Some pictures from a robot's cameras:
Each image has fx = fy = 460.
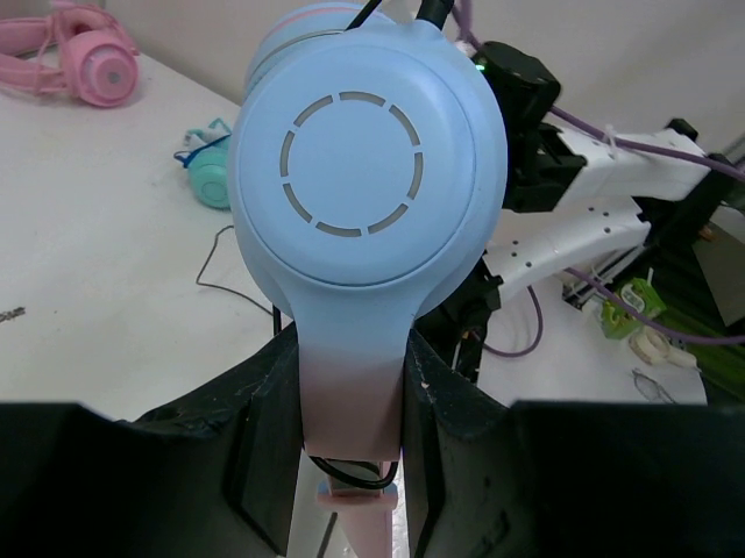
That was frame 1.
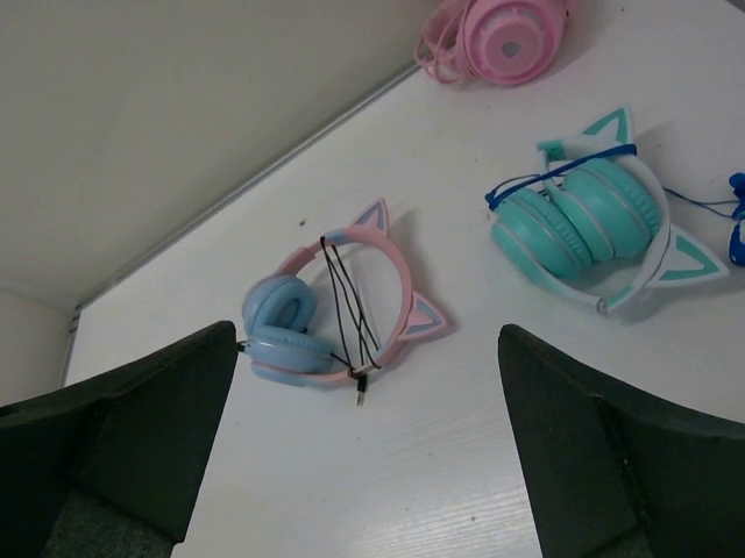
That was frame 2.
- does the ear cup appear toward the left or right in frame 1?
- left
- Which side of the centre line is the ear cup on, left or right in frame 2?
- right
